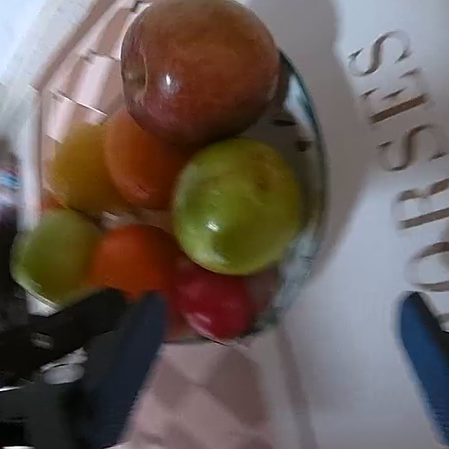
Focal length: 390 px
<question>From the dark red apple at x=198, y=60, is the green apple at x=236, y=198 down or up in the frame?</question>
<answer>Down</answer>
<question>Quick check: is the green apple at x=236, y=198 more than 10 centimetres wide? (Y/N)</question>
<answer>N</answer>
